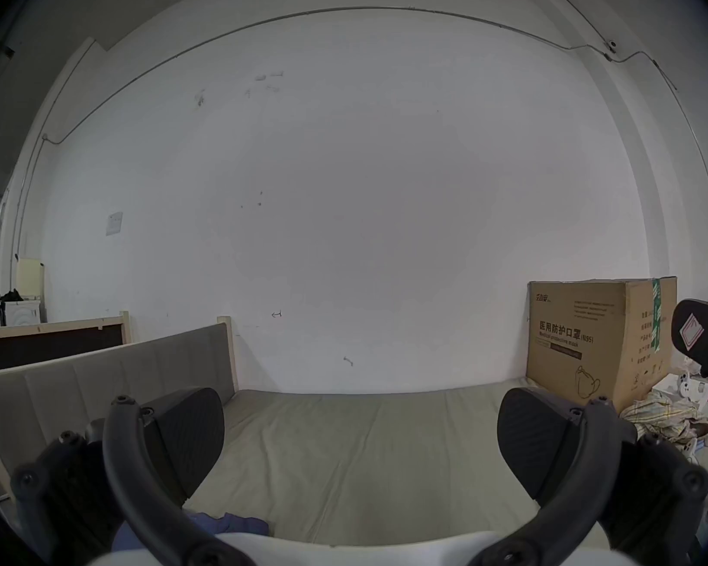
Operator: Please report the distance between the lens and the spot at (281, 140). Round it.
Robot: Its depth is about 1.12 m.
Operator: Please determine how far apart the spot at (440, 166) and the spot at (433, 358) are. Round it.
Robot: 0.93 m
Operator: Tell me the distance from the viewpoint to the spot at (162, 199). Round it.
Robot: 1.17 m, roughly.
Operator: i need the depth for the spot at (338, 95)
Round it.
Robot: Roughly 1.10 m.
